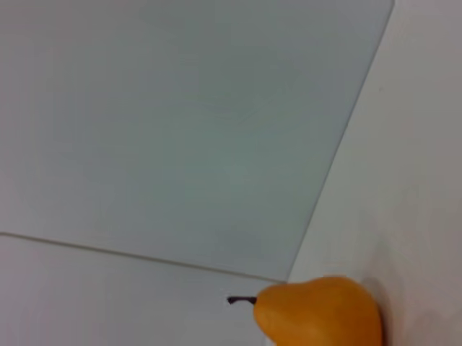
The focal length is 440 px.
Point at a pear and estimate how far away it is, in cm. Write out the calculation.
Position in the image: (317, 311)
Edge pixels: (253, 311), (380, 311)
Apparent size = 380 - 253 = 127 px
Actual size ≈ 8.3 cm
Depth = focal length * actual size / apparent size = 440 * 8.3 / 127 = 28.8 cm
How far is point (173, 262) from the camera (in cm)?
49.7
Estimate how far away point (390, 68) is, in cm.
35.8
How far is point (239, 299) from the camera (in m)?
0.311
